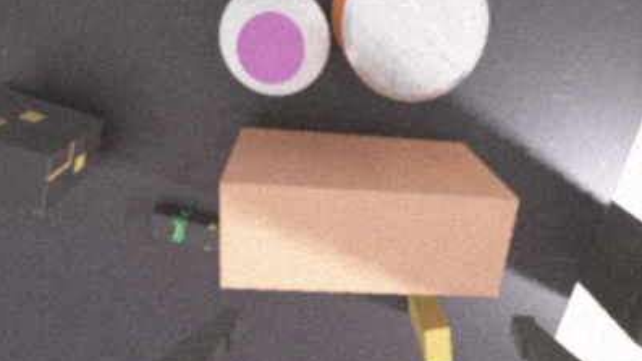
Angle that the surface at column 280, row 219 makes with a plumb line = 90 deg
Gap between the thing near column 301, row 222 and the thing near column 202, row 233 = 0.013 m
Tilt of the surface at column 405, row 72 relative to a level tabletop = 0 deg
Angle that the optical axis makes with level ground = 71 deg
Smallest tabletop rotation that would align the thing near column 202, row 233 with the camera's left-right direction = 17 deg
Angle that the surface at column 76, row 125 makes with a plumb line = 0 deg
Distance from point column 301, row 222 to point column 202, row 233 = 0.134 m
